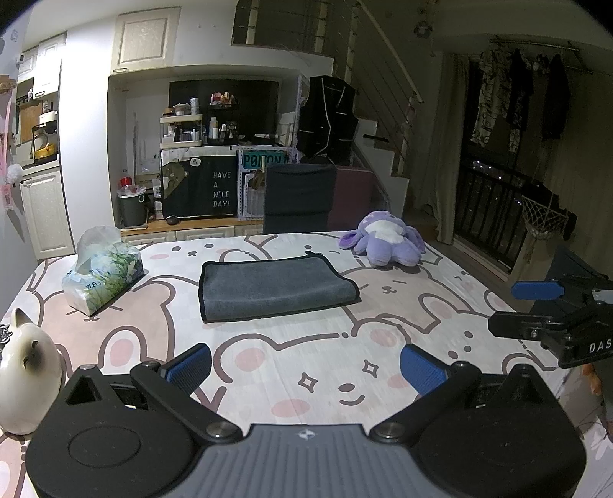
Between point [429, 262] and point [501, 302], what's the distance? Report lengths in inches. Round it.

~9 inches

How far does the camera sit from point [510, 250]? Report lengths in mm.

~2330 millimeters

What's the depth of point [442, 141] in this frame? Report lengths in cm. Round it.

~273 centimeters

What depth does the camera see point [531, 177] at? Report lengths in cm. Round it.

~181 centimeters

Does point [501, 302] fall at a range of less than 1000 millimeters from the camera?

yes

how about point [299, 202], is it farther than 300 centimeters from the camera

no

